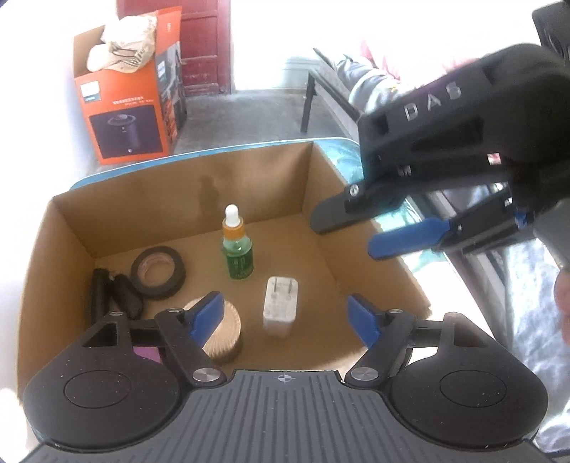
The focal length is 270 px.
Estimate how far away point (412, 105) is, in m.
0.078
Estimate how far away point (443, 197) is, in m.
0.429
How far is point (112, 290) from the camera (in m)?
0.262
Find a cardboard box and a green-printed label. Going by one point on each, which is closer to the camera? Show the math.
Cardboard box: pixel (135, 114), depth ≈ 102.4 cm
Green-printed label: pixel (240, 266), depth ≈ 28.2 cm
Depths: 28.2 < 102.4
Answer: green-printed label
